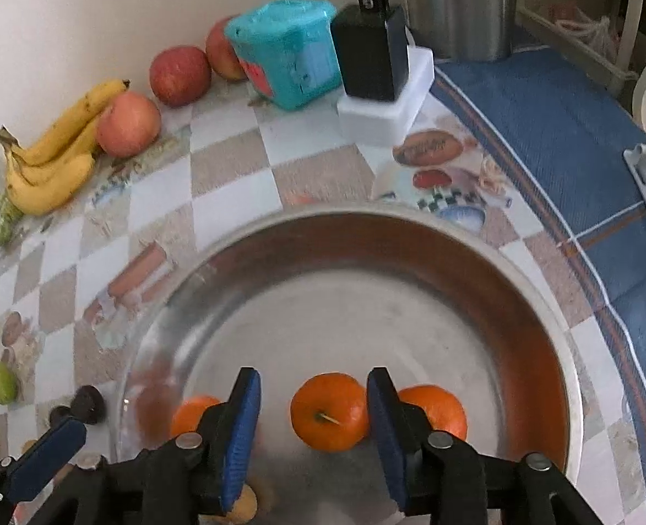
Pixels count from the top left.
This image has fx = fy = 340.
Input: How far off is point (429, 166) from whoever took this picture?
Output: approx. 8.6 inches
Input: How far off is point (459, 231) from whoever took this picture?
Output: approx. 6.1 inches
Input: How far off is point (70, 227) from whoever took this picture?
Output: approx. 11.1 inches
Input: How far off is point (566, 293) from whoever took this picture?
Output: approx. 6.2 inches
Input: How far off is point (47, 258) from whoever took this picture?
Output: approx. 10.6 inches
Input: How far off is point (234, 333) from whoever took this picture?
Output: approx. 7.4 inches
